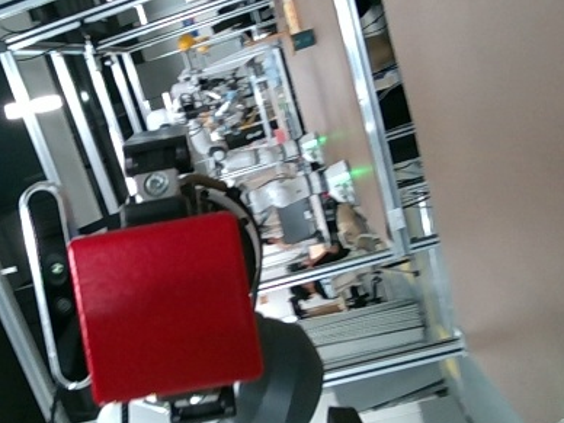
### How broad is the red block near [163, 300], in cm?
4.9 centimetres.

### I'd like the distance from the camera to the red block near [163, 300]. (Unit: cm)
16.3 centimetres.

